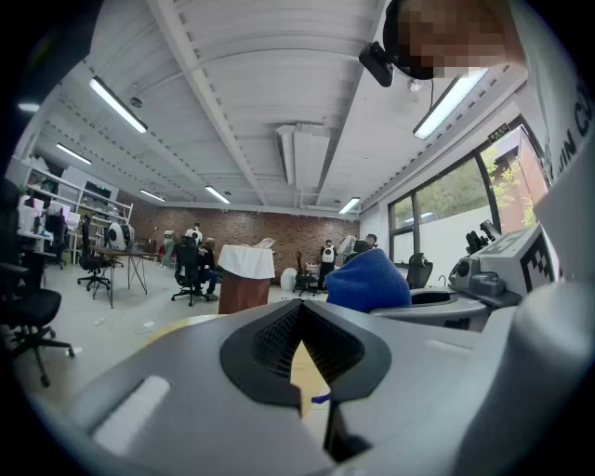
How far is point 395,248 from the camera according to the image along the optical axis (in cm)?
317.5

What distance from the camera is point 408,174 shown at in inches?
87.49

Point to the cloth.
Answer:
[368, 279]

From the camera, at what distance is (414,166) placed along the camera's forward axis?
205.1 centimetres

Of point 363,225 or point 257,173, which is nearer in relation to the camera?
point 257,173

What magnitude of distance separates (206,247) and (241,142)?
6.498 ft

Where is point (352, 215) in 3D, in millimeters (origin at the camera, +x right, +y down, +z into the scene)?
(1834, -653, 4712)

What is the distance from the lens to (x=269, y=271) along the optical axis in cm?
107.8

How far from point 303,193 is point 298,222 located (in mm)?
1281

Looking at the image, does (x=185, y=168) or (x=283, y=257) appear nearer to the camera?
(x=185, y=168)

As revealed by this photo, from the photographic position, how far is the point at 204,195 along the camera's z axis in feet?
13.719

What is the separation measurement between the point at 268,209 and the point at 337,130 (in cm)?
336.6

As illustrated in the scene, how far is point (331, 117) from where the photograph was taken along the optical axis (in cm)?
156.8

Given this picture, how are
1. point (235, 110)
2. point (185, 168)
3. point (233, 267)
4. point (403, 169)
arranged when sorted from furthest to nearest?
point (185, 168), point (403, 169), point (235, 110), point (233, 267)

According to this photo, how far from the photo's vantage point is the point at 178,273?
181.7 cm

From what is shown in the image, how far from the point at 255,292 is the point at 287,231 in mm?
3552

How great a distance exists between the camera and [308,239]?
4551mm

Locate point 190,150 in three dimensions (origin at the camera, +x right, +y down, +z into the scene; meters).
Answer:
(-2.244, -1.711, 2.178)
